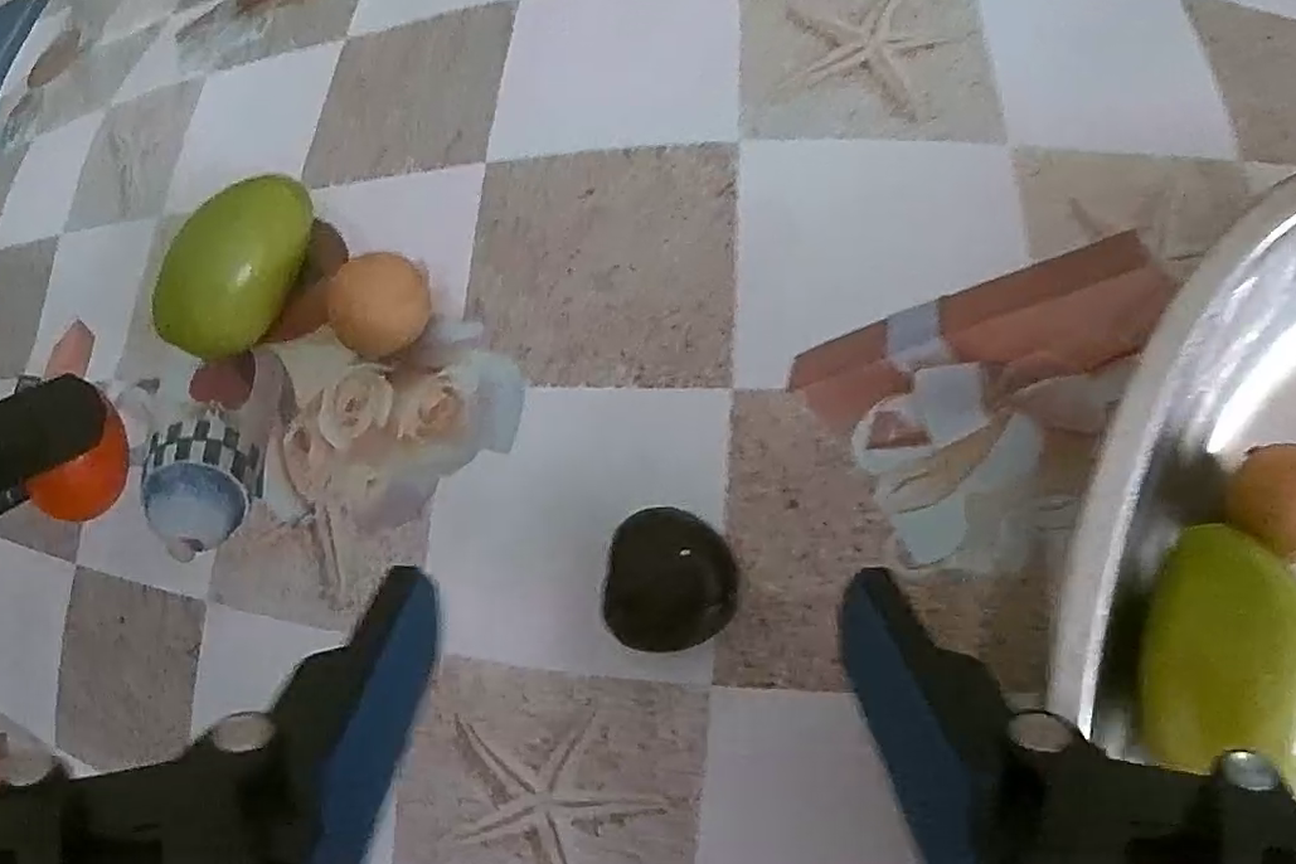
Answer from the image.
(1) Check whether the width of the dark round fruit near column 674, row 582 is under 4 centimeters.
Options: Yes | No
Solution: Yes
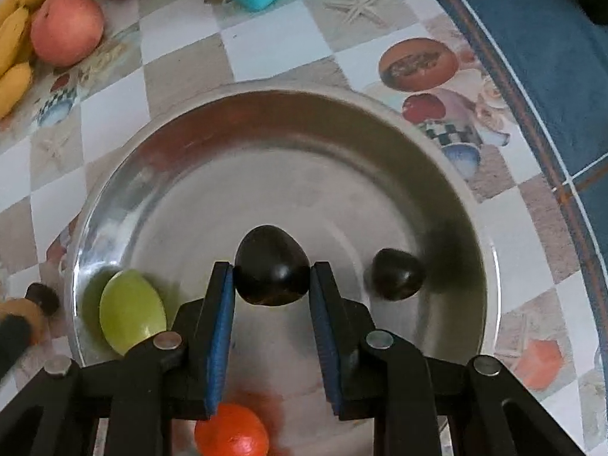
(2) Check whether the width of the dark fruit near column 270, row 265 is under 5 centimeters.
Options: No | Yes
Solution: Yes
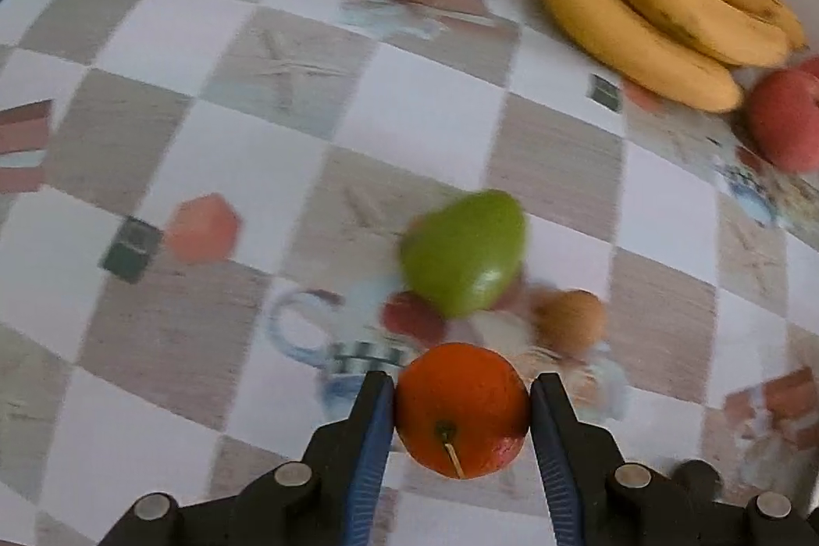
(3) Check whether the width of the green mango near column 463, row 255 is under 10 centimeters.
Options: Yes | No
Solution: Yes
